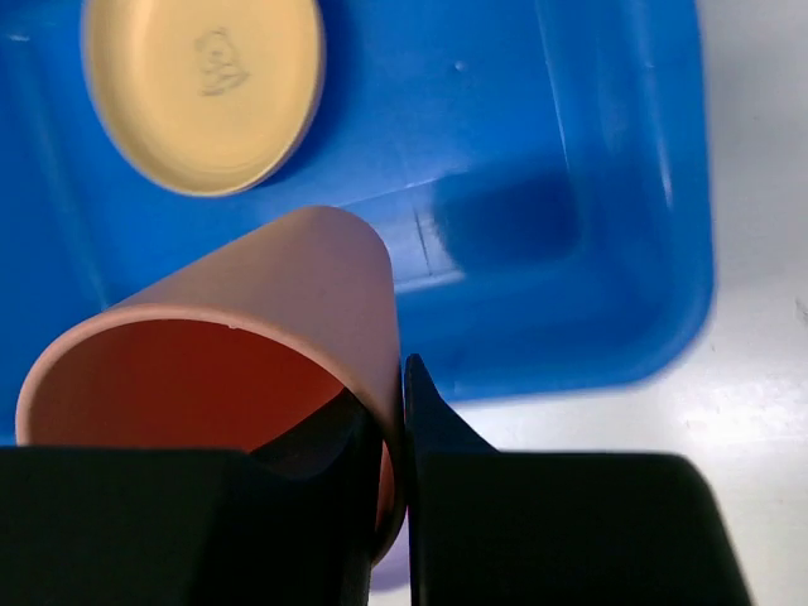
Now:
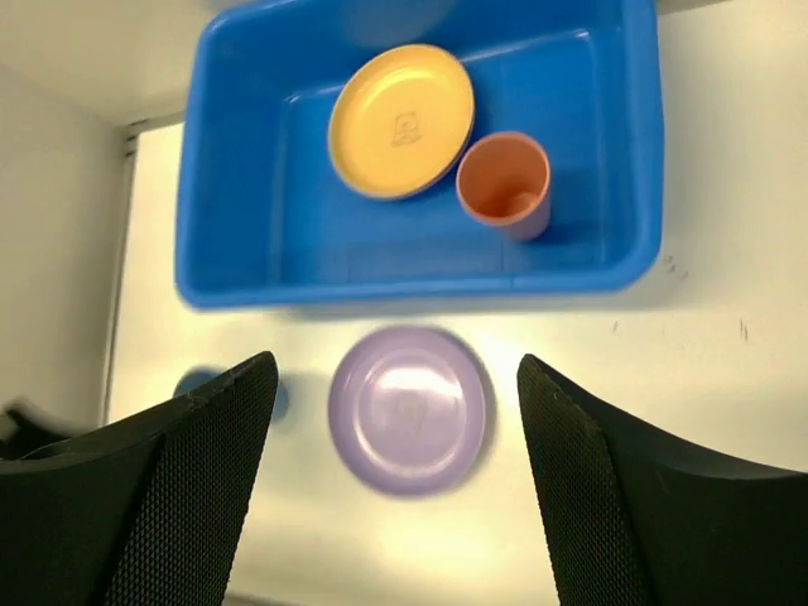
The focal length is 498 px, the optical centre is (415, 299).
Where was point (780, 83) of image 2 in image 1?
out of view
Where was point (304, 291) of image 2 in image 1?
hidden
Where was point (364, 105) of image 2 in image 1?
[137, 31]
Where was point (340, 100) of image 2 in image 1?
[91, 32]
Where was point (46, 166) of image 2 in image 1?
out of view
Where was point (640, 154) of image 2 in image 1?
[657, 113]
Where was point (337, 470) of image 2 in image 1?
hidden
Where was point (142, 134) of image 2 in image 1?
out of view
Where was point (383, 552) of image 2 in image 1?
out of view
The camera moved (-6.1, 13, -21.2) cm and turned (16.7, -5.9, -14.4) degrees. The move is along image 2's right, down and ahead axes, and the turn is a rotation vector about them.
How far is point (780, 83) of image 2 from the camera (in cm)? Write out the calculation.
Same point in image 1: out of view, so can't triangulate
Depth by eye ~ 50.4 cm
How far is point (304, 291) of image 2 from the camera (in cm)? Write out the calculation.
Same point in image 1: hidden, so can't triangulate
Depth by eye ~ 50.1 cm
